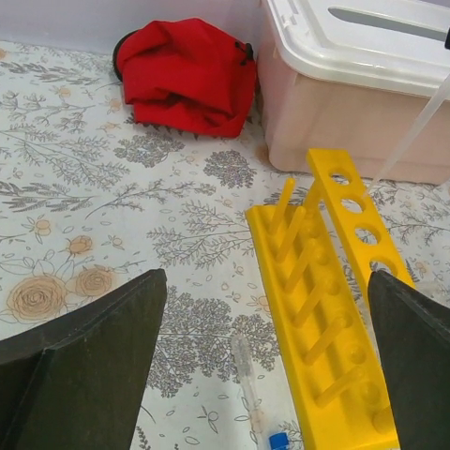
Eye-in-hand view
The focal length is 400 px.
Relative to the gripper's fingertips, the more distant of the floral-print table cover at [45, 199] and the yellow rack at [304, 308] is the floral-print table cover.
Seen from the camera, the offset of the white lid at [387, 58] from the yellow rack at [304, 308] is 3.3 inches to the right, 8.8 inches up and 2.6 inches forward.
